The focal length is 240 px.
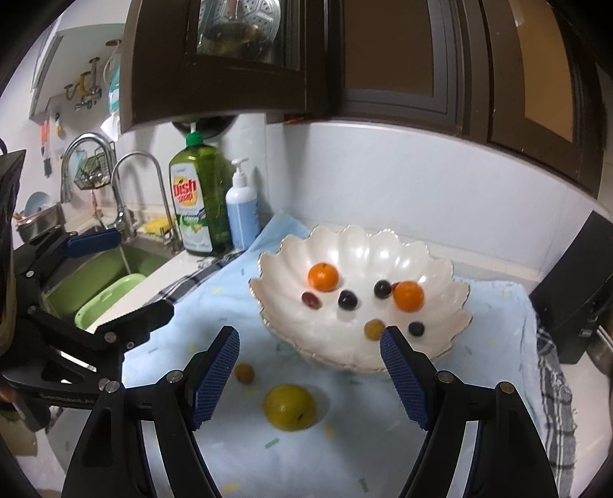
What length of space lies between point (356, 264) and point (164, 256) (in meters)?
0.443

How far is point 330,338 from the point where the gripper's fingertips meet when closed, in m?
0.163

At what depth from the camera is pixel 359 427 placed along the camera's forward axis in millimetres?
186

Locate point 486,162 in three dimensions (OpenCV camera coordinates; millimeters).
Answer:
(285, -163, 276)

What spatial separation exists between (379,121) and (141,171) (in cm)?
68.5

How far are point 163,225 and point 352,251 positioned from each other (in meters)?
0.515

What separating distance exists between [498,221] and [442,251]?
125 millimetres

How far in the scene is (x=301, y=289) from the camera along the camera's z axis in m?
0.353

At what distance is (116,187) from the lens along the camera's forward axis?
502 mm

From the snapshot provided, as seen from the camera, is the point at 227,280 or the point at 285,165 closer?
the point at 227,280

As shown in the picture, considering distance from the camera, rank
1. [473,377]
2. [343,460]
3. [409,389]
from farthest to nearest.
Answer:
1. [473,377]
2. [343,460]
3. [409,389]

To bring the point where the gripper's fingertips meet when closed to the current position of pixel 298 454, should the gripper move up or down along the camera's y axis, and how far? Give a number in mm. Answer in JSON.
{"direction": "down", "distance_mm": 137}

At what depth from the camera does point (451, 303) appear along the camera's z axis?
266mm

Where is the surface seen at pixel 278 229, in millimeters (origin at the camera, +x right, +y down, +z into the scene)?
(-61, -67, 452)

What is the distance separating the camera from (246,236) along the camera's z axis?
0.443 m

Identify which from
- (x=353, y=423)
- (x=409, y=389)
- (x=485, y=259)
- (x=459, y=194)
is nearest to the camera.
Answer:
(x=409, y=389)

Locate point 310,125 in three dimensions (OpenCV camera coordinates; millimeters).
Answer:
(0, -237, 355)

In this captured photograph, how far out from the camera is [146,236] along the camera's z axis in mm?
576

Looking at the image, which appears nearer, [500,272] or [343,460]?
[343,460]

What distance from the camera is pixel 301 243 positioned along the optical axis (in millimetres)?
381

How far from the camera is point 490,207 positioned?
310mm

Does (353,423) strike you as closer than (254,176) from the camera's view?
Yes

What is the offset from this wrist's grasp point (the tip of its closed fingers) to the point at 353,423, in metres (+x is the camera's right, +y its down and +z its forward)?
(0.041, 0.120, 0.060)

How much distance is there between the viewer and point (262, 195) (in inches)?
18.29

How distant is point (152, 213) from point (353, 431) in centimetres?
77.4

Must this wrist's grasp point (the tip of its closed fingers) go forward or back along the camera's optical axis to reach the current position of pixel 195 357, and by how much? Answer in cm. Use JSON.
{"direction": "back", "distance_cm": 4.3}

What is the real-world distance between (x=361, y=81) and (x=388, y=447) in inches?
24.55
